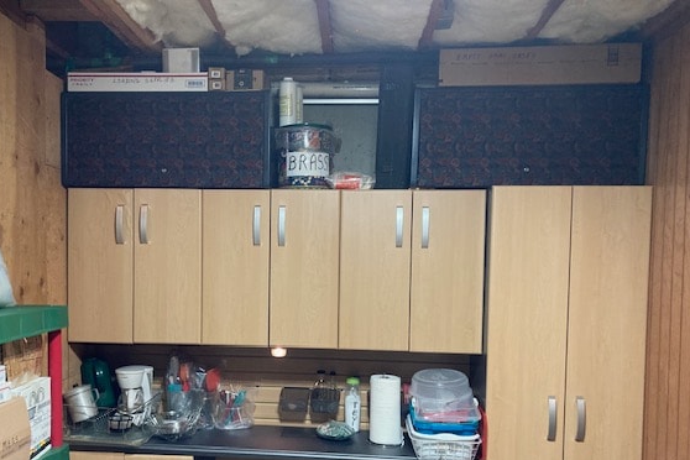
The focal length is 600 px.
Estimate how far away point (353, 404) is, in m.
2.781
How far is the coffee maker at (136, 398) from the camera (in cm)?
275.2
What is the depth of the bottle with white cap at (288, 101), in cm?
270.1
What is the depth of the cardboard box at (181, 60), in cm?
266.8
